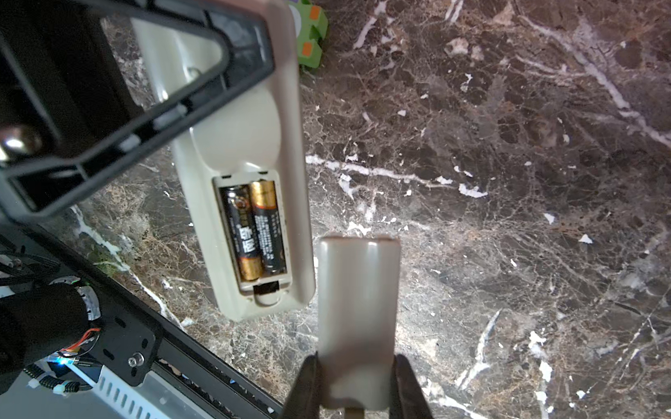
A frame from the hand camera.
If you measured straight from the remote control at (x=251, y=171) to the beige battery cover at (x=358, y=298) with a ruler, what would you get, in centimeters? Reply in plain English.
Estimated: 6.0 centimeters.

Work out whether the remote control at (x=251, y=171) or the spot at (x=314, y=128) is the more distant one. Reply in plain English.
The spot at (x=314, y=128) is more distant.

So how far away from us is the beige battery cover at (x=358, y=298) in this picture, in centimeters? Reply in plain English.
About 8.5 centimeters from the camera.

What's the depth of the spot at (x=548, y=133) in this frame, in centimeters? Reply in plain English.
The depth is 19.1 centimeters.

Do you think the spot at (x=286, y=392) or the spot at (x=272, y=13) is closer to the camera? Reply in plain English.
I'd say the spot at (x=272, y=13).

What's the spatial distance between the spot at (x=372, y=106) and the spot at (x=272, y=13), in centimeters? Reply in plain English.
They're about 14.4 centimeters apart.

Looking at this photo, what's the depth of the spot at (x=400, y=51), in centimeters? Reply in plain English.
The camera is 21.5 centimeters from the spot at (x=400, y=51).

